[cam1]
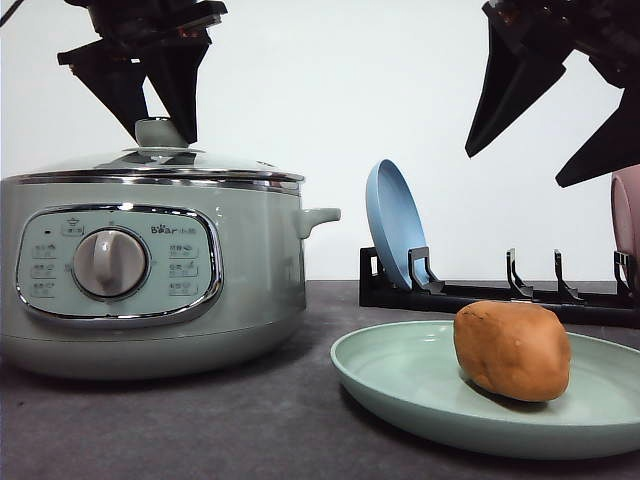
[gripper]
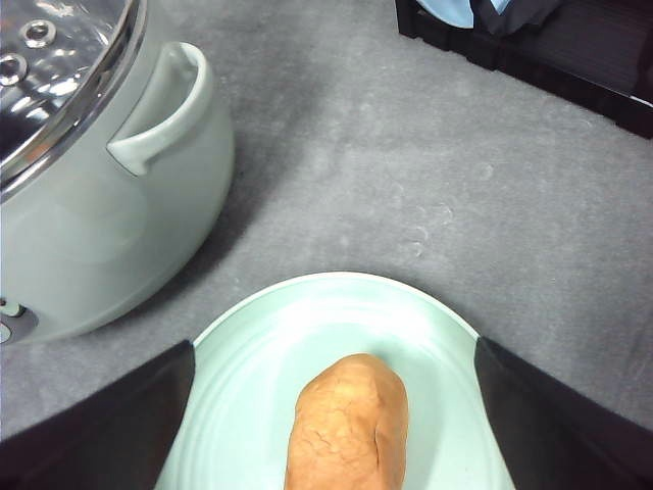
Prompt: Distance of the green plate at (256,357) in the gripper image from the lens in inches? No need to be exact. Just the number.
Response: 11

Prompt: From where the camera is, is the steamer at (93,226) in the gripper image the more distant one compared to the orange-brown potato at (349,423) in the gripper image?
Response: Yes

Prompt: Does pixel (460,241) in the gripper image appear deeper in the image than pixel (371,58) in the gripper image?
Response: No

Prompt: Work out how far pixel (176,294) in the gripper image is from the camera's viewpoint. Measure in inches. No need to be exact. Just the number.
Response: 13

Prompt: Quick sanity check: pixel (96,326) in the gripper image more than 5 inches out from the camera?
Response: Yes

